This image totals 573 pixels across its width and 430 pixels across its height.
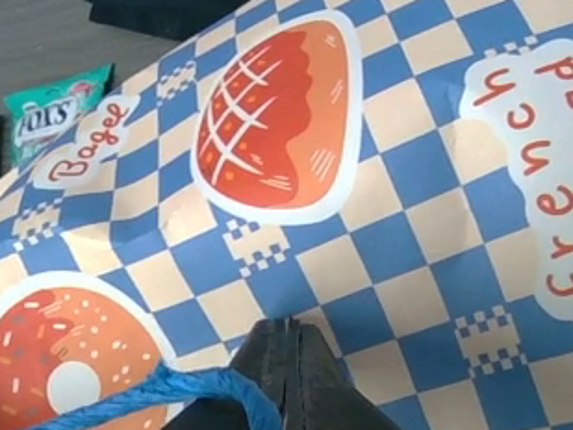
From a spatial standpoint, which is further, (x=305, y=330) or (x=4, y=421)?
(x=4, y=421)

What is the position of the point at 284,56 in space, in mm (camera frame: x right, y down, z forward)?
(0, -35, 164)

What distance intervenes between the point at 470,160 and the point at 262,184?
4.2 centimetres

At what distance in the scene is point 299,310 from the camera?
0.471 feet

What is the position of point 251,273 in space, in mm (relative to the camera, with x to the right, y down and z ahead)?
(-7, 12, 148)

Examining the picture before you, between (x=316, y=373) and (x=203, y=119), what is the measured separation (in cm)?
7.8

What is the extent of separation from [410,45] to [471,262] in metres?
0.047

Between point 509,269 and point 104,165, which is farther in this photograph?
point 104,165

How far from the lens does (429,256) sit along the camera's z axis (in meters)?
0.136

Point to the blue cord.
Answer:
(169,392)

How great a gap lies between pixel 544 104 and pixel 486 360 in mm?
48

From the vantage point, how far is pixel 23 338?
0.161 m

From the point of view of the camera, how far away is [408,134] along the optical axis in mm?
141

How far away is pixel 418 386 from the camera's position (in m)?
0.136

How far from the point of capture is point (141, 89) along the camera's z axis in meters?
0.188

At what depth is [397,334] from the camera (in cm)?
13.7

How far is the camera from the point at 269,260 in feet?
0.482

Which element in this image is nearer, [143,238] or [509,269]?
[509,269]
